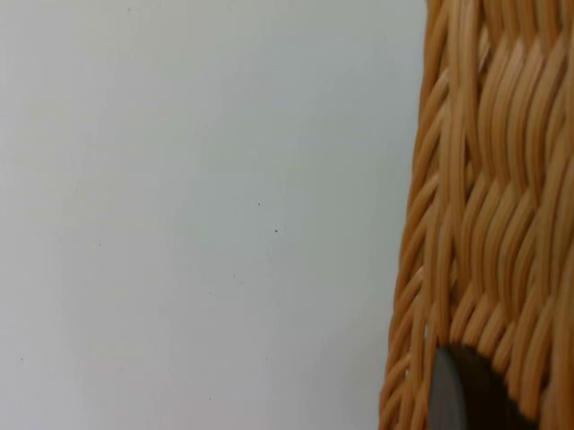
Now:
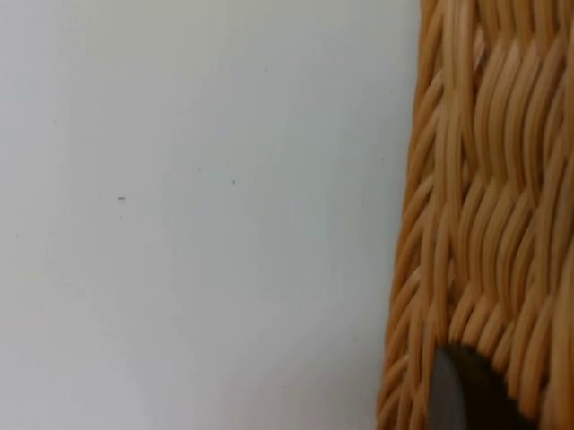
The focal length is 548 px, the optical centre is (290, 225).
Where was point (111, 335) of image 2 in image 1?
[218, 97]
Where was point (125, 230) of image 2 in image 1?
[233, 19]
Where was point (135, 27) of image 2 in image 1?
out of view
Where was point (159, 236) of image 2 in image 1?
[256, 30]
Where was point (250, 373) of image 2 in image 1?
[313, 153]
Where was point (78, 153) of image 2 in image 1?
out of view
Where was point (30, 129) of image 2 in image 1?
out of view
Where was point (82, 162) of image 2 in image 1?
out of view
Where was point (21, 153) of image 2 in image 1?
out of view
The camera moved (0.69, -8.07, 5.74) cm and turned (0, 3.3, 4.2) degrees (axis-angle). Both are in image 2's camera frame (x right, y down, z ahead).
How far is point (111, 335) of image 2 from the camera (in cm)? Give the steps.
Same point in image 1: (218, 97)
Lens distortion: small
Without the rotation = (218, 97) rotated by (0, -3.3, -4.2) degrees = (176, 103)
Shift in y = 103 - 335 = -232 px
Pixels from centre = 103 - 225 = -122 px
Depth = (focal length * move down - pixels from centre * move ahead) / shift = (548 * (-8.07) - (-122) * 5.74) / (-232) = (-4422.36 - (-700.28)) / (-232) = -3722.08 / (-232) = 16.0 cm
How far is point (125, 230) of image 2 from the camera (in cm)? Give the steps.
Same point in image 1: (233, 19)
Lens distortion: small
Without the rotation = (233, 19) rotated by (0, -3.3, -4.2) degrees = (186, 23)
Shift in y = 23 - 230 = -207 px
Pixels from centre = 23 - 225 = -202 px
Depth = (focal length * move down - pixels from centre * move ahead) / shift = (548 * (-8.07) - (-202) * 5.74) / (-207) = (-4422.36 - (-1159.48)) / (-207) = -3262.88 / (-207) = 15.8 cm
